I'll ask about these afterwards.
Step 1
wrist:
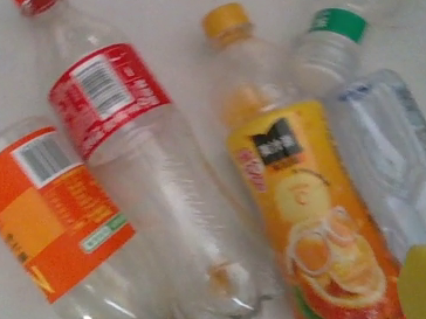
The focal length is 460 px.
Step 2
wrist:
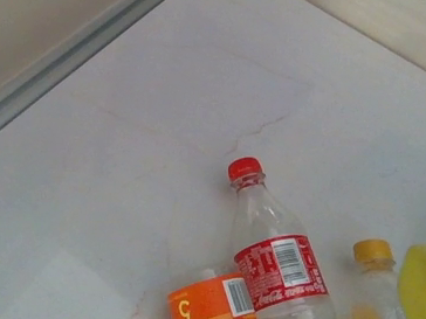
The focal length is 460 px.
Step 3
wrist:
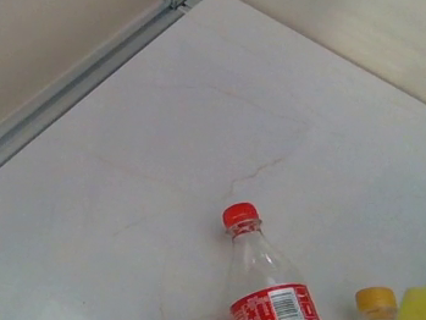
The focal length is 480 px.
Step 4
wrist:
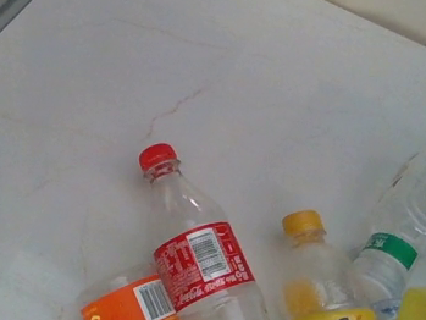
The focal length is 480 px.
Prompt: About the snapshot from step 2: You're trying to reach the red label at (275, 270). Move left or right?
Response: right

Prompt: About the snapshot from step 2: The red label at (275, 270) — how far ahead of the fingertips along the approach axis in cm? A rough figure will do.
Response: around 18 centimetres

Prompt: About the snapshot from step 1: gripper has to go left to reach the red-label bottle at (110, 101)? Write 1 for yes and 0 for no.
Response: 1

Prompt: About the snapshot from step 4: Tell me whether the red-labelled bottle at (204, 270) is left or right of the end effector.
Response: right

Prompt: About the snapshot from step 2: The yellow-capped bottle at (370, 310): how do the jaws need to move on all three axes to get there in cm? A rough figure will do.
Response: right by 16 centimetres, then down by 23 centimetres, then forward by 18 centimetres

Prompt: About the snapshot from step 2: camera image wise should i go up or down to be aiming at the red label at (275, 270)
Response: down

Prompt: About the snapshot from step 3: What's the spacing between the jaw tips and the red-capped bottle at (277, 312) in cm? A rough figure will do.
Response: around 28 centimetres

